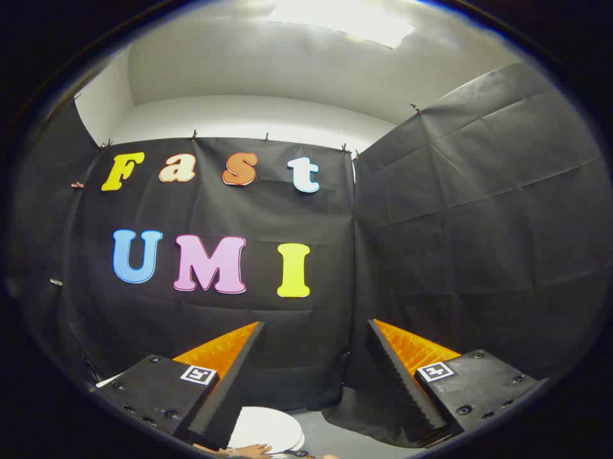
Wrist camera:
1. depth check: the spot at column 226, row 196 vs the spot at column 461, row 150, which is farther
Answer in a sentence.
I'd go with the spot at column 226, row 196.
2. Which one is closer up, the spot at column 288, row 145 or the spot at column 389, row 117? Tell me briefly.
Closer: the spot at column 288, row 145
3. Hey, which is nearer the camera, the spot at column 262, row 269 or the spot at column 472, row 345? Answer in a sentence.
It's the spot at column 472, row 345.
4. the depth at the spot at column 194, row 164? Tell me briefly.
About 109.4 centimeters from the camera.
